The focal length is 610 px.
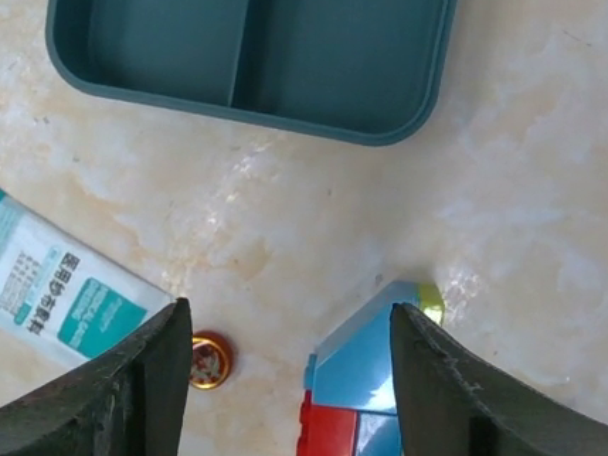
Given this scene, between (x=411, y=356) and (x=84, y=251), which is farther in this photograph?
(x=84, y=251)

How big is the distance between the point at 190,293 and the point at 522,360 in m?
0.15

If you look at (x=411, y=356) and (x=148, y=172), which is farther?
(x=148, y=172)

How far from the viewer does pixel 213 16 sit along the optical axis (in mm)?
262

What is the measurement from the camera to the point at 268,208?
0.892 ft

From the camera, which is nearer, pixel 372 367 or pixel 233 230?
pixel 372 367

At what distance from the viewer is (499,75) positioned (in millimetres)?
253

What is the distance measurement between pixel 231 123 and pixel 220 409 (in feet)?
0.44

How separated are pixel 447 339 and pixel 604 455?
0.06 m

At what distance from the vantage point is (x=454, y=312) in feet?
0.88

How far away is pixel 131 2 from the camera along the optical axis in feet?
0.87

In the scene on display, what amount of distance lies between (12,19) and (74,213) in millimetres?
91

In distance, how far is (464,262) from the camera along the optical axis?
266 mm

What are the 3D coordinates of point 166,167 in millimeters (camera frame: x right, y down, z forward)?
(-61, -27, 274)

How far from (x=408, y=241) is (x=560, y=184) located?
0.221 feet

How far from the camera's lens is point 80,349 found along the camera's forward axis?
0.29m

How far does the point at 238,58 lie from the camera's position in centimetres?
24.1

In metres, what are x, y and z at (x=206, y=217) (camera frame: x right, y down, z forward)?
(-0.044, -0.005, 0.276)

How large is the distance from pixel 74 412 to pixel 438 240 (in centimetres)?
20.5

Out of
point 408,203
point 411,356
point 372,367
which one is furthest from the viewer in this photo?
point 408,203

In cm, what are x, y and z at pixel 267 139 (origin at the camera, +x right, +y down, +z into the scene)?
(-1.6, -3.9, 26.8)

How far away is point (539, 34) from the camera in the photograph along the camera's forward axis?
0.25 metres

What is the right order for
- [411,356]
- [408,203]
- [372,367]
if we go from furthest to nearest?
[408,203] > [372,367] > [411,356]
